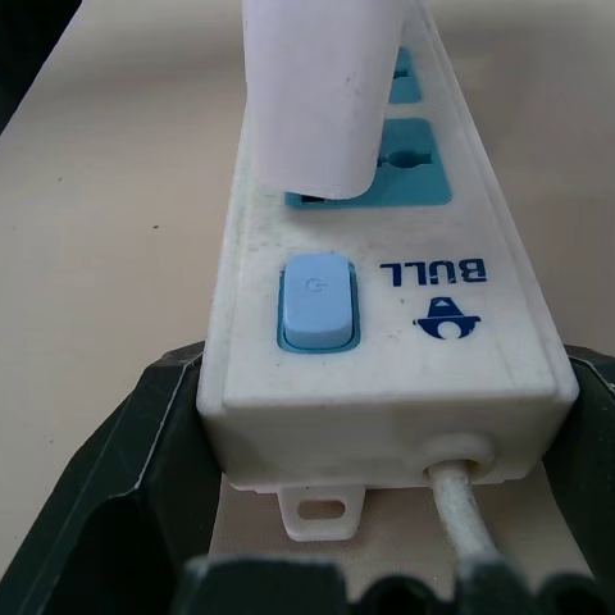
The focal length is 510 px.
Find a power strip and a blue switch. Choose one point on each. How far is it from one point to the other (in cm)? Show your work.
Power strip: at (385, 346), depth ≈ 7.6 cm
Blue switch: at (317, 287), depth ≈ 8.0 cm
Offset in the image plane ≈ 1.4 cm
Depth offset = 8.0 - 7.6 = 0.4 cm
Straight-line distance = √(offset in the image plane² + depth offset²) = √(1.4² + 0.4²) = 1.5 cm
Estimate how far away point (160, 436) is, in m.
0.064
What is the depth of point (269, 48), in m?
0.072
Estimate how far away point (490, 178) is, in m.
0.102
